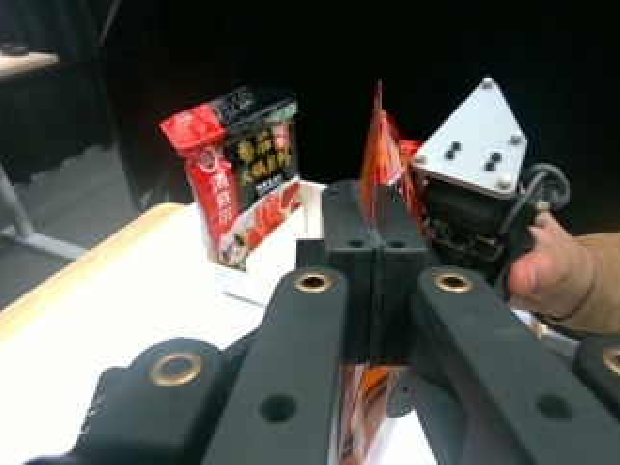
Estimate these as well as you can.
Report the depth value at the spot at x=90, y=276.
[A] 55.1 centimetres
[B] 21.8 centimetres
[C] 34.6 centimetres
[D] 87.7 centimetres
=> A
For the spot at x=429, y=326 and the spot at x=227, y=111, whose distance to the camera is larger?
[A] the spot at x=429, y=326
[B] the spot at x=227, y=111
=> B
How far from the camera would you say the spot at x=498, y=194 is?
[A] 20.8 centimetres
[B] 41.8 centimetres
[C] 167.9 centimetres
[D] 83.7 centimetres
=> A
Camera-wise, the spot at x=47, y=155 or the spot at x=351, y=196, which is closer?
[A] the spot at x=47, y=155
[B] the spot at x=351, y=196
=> B
